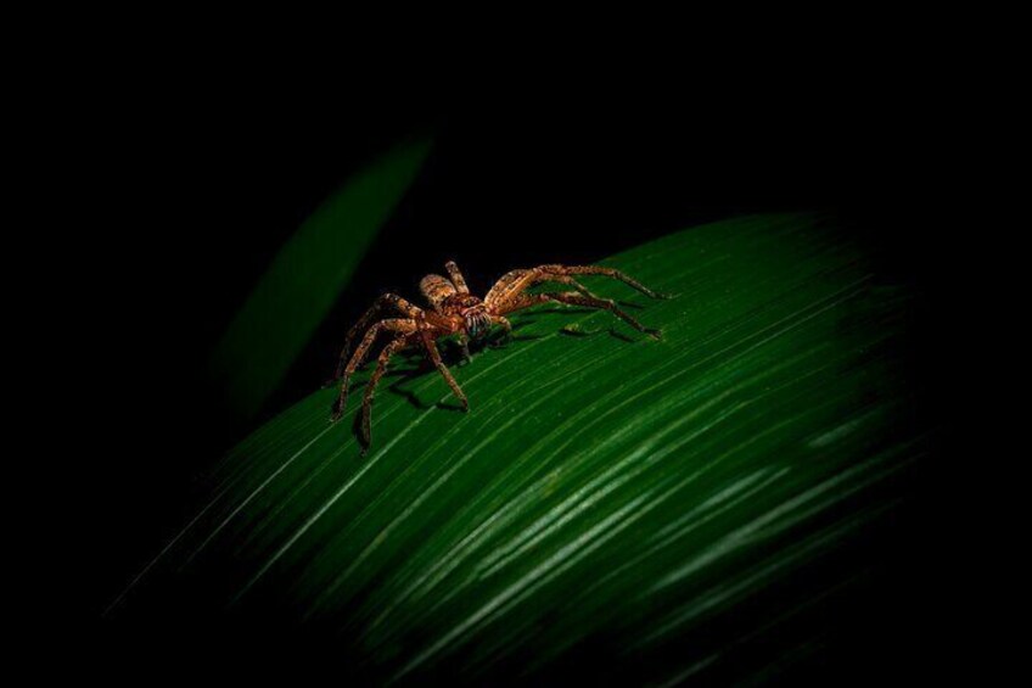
**Question:** I need the actual distance from the point at (x=206, y=432) to the brown spider at (x=464, y=320), not the on-screen one. Give it in centimetres.
**Answer:** 6.8

**Question:** need distance the point at (x=415, y=18) to the point at (x=1027, y=333)
Give it in centimetres.
**Answer:** 19.7

**Question:** distance camera the brown spider at (x=464, y=320)
Give it in centimetres.
**Answer:** 16.9

**Question:** I'd like the distance from the camera to the point at (x=613, y=526). Give it in centimetres.
**Answer:** 8.6

**Question:** What is the distance between the camera and the point at (x=1027, y=333)? Give it in centimetres.
**Answer:** 8.6

